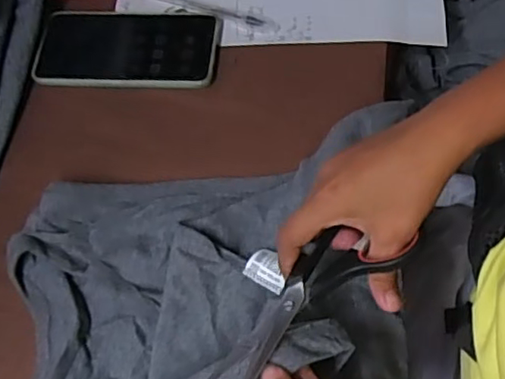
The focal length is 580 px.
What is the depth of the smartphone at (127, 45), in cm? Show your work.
Opposite edges: (38, 48), (218, 51)
Real size across the view ≈ 16.6 cm
Apparent size = √((218 − 38)² + (51 − 48)²) = 180 px
Depth = focal length × real size ÷ apparent size = 580 × 16.6 ÷ 180 = 53.5 cm
